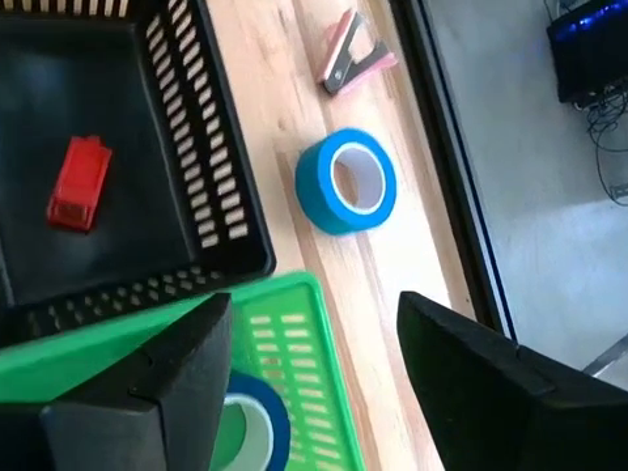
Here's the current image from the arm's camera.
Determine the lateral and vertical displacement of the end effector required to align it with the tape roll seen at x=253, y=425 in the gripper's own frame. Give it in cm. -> Left by 2.4 cm / down by 10.0 cm.
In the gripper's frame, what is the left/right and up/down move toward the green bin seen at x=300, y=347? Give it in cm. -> Left by 0.1 cm / down by 5.9 cm.
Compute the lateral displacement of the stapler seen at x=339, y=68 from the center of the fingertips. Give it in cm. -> Right by 2.7 cm.
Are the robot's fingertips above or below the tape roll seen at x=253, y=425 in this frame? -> Above.
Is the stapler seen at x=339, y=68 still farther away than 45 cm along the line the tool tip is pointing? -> No.
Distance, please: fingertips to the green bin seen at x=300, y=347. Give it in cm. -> 9.0 cm.
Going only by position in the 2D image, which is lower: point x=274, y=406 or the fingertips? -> Point x=274, y=406.
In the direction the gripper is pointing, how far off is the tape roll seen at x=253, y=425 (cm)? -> 6.2 cm.
